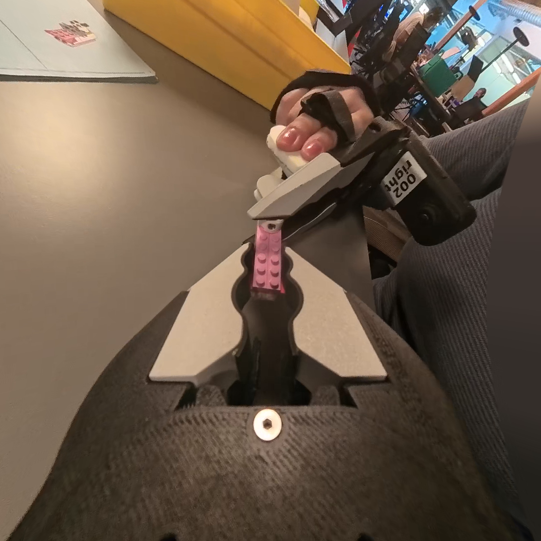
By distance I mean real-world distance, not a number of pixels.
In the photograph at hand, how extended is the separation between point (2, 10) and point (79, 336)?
10.17 inches

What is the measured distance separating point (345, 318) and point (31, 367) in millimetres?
140

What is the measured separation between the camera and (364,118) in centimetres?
17.9

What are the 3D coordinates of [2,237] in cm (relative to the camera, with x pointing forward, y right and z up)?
(11.7, -13.8, 1.7)

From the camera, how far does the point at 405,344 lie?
2.89 inches

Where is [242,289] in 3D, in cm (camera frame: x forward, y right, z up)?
(9.8, -1.2, -0.8)

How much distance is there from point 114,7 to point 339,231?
1.130 ft

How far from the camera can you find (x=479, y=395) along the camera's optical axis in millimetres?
199

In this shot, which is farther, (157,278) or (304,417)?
(157,278)

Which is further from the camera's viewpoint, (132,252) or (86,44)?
(86,44)

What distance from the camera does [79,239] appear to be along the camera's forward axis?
0.136 meters

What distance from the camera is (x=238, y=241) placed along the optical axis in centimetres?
20.4

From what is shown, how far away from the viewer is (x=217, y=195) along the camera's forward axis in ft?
0.699

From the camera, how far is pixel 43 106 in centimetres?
15.8

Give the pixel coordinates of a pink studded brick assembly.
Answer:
(267,265)

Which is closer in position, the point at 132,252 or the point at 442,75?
the point at 132,252

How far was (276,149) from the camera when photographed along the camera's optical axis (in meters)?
0.153

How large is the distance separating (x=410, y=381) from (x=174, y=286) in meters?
0.141
